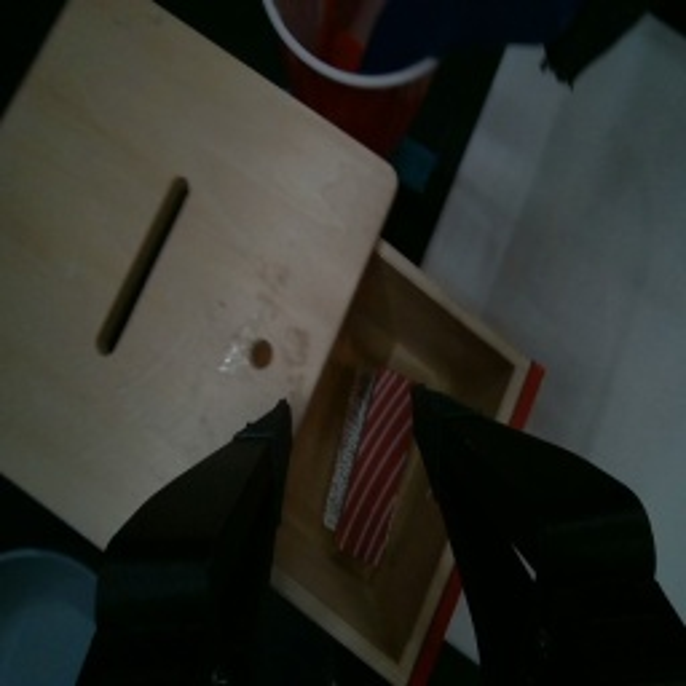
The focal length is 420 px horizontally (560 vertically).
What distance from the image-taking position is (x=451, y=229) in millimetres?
274

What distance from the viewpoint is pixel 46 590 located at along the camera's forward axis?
23.9 cm

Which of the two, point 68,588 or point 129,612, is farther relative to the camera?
point 68,588

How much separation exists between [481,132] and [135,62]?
0.701 ft

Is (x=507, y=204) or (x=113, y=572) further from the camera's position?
(x=507, y=204)

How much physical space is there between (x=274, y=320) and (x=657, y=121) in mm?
300

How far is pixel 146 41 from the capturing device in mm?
174

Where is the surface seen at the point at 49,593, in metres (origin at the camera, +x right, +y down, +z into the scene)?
(-0.167, 0.108, 0.240)

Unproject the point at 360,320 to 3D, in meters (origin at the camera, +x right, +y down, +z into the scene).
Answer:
(0.015, -0.012, 0.253)

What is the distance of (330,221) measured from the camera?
165 millimetres

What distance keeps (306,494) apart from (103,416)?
0.413 feet

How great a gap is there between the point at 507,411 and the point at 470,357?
30 mm

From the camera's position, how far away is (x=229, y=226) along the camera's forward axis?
16.4 cm

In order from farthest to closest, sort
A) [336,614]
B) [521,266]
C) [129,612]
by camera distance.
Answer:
[521,266]
[336,614]
[129,612]

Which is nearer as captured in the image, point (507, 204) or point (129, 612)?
point (129, 612)

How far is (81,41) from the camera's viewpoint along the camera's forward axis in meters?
0.17

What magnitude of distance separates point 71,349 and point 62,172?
0.180 feet

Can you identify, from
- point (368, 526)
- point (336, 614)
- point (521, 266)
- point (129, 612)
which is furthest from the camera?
point (521, 266)

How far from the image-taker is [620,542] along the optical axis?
0.07 m

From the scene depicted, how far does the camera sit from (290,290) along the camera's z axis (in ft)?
0.53

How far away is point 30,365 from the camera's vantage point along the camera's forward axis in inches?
6.22

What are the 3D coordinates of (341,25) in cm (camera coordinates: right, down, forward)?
(0.4, -14.6, 25.0)

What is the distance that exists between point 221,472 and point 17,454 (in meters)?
0.11
